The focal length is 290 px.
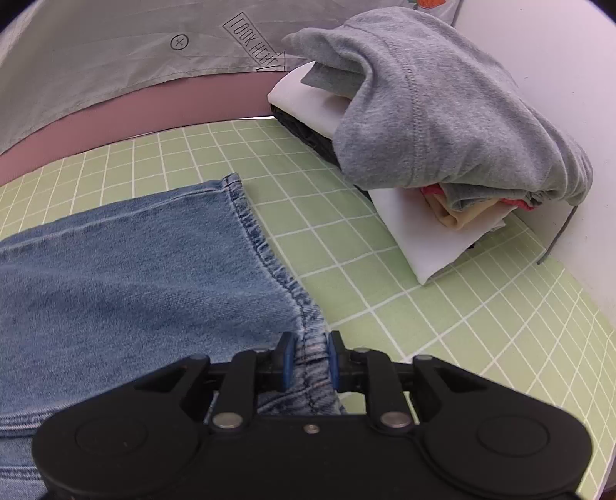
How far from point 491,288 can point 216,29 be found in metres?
0.489

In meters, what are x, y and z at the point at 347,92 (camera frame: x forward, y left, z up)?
(0.207, -0.027, 0.146)

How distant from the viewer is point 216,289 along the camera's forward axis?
0.181m

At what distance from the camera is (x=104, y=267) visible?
6.98 inches

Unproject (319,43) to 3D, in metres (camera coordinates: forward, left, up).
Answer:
(0.164, -0.004, 0.165)

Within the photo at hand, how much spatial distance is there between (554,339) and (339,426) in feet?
1.026

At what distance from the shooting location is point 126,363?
0.460 feet

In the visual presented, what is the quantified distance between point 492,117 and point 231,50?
0.380 metres

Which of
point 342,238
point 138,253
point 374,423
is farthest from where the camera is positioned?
point 342,238

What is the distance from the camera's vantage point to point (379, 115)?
0.133m

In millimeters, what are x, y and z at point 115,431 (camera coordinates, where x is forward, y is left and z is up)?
(44, 43, -35)

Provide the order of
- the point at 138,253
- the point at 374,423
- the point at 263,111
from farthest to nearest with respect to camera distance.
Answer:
the point at 263,111 → the point at 138,253 → the point at 374,423

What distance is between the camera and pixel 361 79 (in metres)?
0.179

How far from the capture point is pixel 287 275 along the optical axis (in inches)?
7.81

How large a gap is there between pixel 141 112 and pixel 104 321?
325 mm

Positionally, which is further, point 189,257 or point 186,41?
point 186,41

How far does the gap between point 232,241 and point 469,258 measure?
0.784 ft

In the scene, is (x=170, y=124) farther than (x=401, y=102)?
Yes

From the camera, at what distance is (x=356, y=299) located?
0.215 meters

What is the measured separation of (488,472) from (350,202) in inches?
11.14

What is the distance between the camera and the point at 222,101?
37.2 centimetres

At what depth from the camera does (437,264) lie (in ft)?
0.740

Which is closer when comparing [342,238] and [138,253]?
[138,253]
